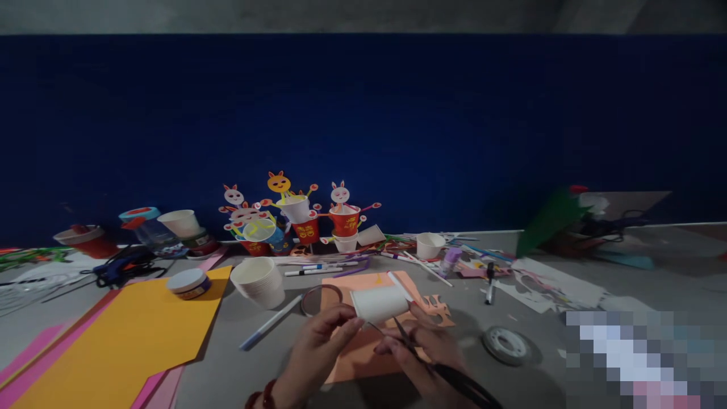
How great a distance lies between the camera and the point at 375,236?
51.0cm

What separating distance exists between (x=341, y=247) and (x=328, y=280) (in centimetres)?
10.6

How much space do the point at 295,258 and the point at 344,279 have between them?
0.15 m

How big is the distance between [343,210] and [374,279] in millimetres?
227

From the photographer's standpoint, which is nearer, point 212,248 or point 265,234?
point 265,234

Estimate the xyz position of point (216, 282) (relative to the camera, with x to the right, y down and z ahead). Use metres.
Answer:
(-0.326, 0.235, 0.421)

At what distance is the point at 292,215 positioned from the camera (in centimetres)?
43.0

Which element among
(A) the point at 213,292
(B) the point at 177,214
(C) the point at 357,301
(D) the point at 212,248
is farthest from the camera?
(D) the point at 212,248

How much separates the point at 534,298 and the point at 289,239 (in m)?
0.57

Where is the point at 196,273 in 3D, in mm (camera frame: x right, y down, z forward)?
(-340, 189, 384)

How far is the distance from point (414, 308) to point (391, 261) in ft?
0.68

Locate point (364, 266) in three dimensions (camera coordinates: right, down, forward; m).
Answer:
(0.020, 0.204, 0.465)

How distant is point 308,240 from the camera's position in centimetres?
49.5

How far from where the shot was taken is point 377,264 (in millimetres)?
467

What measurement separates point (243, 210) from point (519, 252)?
69.9 cm

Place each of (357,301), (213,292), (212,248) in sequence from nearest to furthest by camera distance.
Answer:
(357,301), (213,292), (212,248)

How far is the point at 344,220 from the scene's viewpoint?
428mm

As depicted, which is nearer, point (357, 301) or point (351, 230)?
point (357, 301)

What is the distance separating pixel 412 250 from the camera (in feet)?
1.72

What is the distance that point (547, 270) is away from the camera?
1.427ft

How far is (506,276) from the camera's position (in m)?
0.42

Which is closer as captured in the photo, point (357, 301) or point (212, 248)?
point (357, 301)

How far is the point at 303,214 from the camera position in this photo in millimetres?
440
